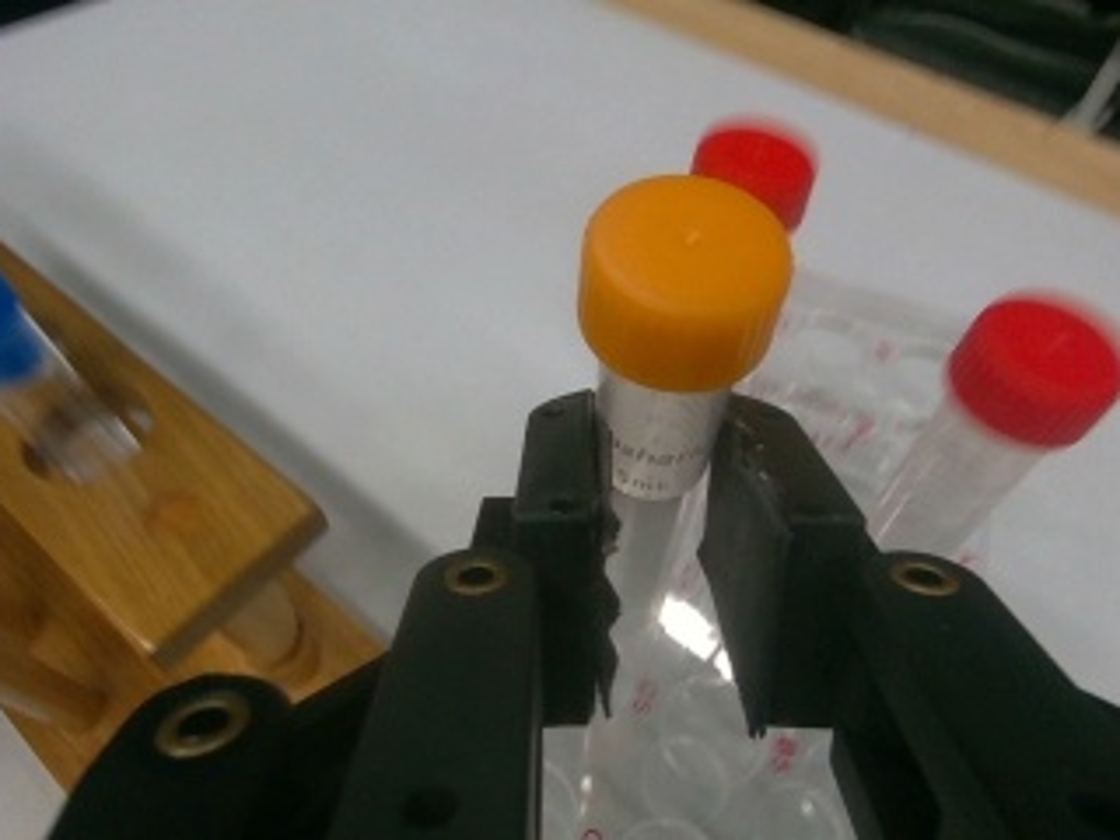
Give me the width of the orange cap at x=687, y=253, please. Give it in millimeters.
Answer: Approx. 16 millimeters
